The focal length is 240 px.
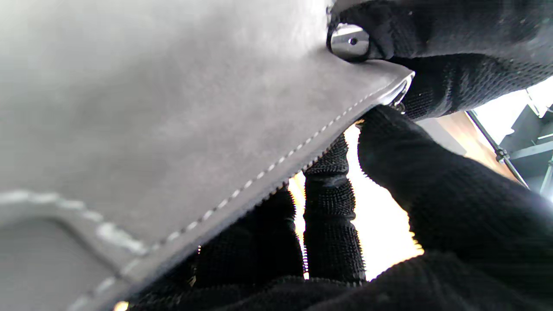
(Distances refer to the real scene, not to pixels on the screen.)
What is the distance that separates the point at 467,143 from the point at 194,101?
3.417ft

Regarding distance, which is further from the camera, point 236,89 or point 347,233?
point 347,233

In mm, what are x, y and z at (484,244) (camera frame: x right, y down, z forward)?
(44, 19, 49)

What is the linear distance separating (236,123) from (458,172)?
61 millimetres

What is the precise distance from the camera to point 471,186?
2.16 inches

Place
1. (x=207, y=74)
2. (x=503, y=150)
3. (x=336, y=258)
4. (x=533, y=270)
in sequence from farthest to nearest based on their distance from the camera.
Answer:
(x=503, y=150) → (x=336, y=258) → (x=207, y=74) → (x=533, y=270)

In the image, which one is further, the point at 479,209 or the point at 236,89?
the point at 236,89

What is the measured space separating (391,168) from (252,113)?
0.151 ft

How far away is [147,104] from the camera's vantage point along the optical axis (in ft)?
0.21

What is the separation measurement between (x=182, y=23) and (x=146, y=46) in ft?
0.04

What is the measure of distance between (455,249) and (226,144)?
6.2cm

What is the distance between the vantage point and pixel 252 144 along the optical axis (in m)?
0.07

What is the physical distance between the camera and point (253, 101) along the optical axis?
0.08 metres

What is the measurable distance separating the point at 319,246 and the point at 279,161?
50 mm

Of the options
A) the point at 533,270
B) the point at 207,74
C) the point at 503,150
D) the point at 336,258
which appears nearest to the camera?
the point at 533,270

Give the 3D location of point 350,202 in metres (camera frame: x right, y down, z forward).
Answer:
(0.035, 0.022, 0.109)

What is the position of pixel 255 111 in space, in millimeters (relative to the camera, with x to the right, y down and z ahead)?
(-6, -15, 78)

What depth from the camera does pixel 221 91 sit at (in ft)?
0.25

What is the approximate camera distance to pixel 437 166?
0.06 meters

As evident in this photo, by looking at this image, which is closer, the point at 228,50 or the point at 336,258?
the point at 228,50

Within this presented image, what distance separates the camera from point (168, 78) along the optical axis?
0.219ft

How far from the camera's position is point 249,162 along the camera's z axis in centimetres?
6.9

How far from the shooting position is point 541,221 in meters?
0.04
